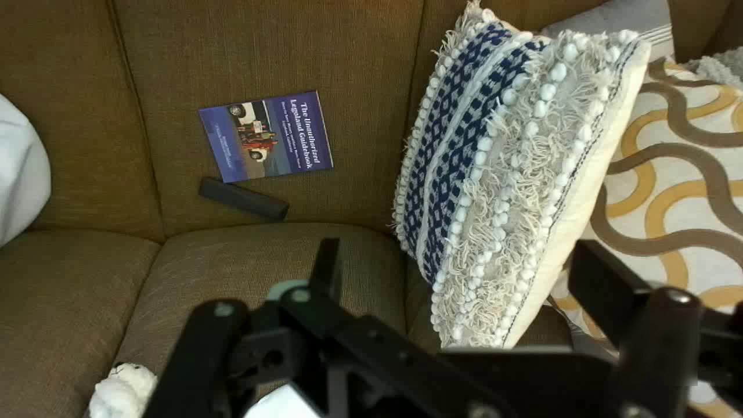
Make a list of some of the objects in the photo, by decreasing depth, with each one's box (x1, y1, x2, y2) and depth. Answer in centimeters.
- black rectangular object: [199, 177, 289, 221]; 90.4 cm
- purple guidebook: [199, 91, 333, 183]; 83.8 cm
- white object: [0, 95, 51, 246]; 78.8 cm
- white plush toy: [89, 363, 157, 418]; 61.4 cm
- brown yellow patterned pillow: [551, 59, 743, 418]; 53.3 cm
- blue white textured pillow: [394, 2, 649, 348]; 47.7 cm
- white object: [540, 84, 557, 102]; 43.9 cm
- white object: [550, 63, 567, 82]; 43.4 cm
- white object: [563, 44, 578, 63]; 43.2 cm

